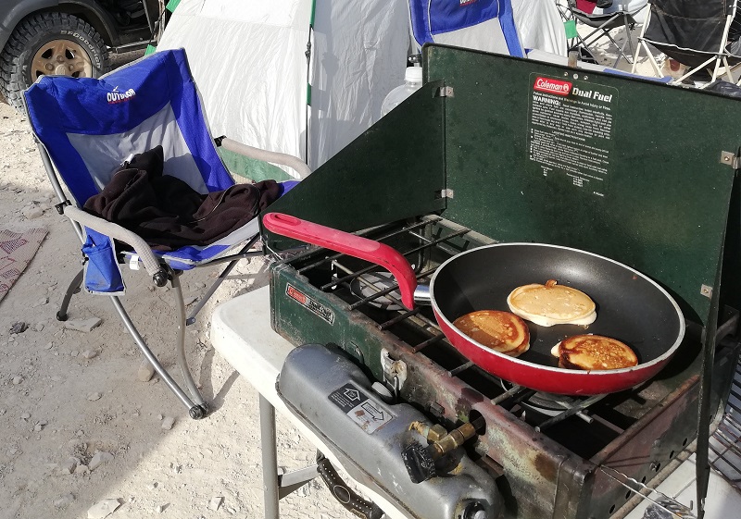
Operator: How long is the golden brown pancake at (552, 304) in reality in inches?
Robot: 4.0 inches
Operator: How big is the pancake at (594, 353) along its longest side in inches?
Robot: 3.7 inches
Operator: Between the golden brown pancake at (552, 304) and the pancake at (594, 353), how far is it in inches?
Robot: 3.4 inches
Operator: I need the length of the red frying pan at (508, 272). Give it in inches.
Robot: 19.7 inches
